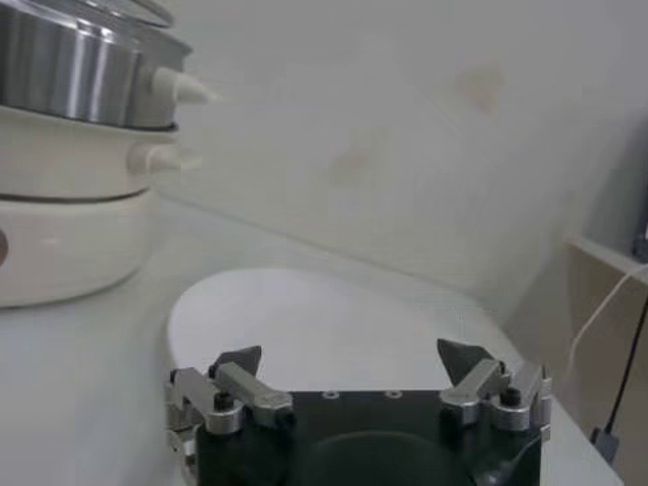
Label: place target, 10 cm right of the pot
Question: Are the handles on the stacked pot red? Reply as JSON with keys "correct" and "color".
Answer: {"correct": false, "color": "white"}

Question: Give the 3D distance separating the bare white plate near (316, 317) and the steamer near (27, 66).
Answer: 0.32 m.

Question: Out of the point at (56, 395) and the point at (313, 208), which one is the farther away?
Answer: The point at (313, 208).

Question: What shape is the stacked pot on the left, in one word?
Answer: Round

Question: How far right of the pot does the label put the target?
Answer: 10 cm

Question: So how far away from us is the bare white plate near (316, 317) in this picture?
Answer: 0.46 m.

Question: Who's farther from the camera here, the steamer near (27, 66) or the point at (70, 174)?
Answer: The point at (70, 174).

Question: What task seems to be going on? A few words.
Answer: Possibly reaching toward the stacked pot or the white surface

